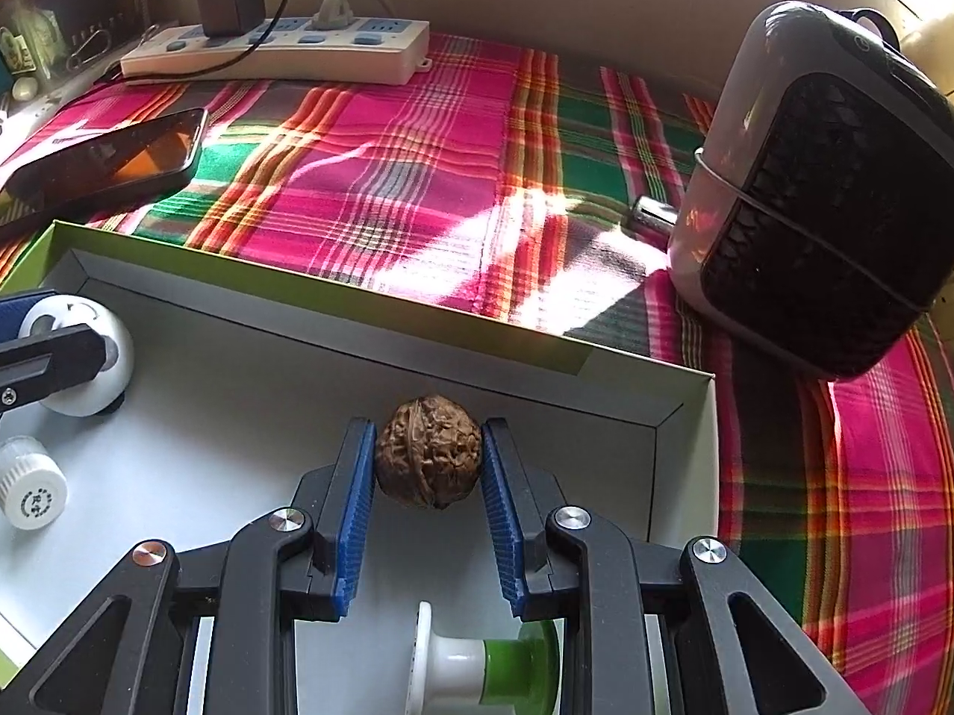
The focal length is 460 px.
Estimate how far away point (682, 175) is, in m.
0.23
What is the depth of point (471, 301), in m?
0.17
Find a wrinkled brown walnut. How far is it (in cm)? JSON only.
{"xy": [428, 451], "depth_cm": 10.5}
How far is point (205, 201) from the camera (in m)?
0.20
